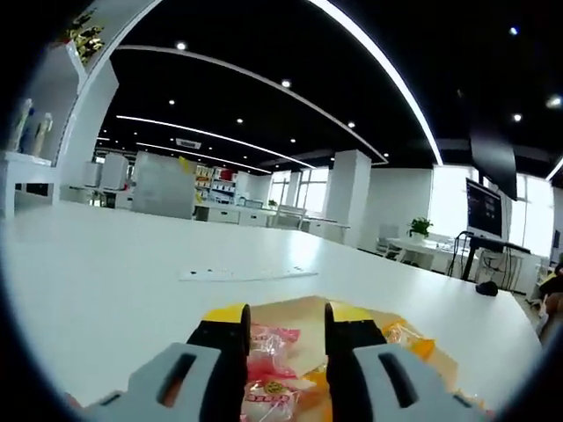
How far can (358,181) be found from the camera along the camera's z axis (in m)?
3.983

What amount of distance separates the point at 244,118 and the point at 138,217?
3959 millimetres

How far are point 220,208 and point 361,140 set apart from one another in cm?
323.2

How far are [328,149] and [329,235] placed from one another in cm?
250.5

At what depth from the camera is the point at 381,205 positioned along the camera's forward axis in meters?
4.557

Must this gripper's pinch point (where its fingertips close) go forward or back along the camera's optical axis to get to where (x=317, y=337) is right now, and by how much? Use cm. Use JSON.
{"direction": "forward", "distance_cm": 3.8}

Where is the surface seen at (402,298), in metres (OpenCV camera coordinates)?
(0.230, 0.168, 0.293)

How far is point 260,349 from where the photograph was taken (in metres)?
0.106

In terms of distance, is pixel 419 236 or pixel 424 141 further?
pixel 424 141

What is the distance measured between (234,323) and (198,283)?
0.676 ft

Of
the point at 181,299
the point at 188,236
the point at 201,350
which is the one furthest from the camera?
the point at 188,236

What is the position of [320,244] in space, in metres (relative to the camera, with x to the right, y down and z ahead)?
(0.146, 0.134, 0.806)

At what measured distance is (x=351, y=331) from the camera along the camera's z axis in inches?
2.76

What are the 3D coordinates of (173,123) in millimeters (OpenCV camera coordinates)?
(-3015, -2412, 3818)

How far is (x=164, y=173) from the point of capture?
1.046 meters

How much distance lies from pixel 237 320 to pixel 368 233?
202.63 inches

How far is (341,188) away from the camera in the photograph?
4147mm

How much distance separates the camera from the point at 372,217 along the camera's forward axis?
4.701m

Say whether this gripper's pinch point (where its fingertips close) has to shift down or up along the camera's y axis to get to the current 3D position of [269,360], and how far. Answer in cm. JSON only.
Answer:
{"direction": "down", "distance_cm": 4.8}

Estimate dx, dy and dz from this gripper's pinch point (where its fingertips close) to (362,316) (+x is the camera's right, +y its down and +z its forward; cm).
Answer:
(4.2, 0.2, -4.4)

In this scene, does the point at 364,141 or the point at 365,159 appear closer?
the point at 364,141

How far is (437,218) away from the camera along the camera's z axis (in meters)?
3.279

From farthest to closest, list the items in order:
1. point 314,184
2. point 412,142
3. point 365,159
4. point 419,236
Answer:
point 314,184 → point 365,159 → point 412,142 → point 419,236

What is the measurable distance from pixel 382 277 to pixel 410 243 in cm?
170.0

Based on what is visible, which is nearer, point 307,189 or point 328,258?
point 328,258

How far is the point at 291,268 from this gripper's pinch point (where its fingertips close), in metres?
0.297

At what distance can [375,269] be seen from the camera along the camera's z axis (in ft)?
1.650
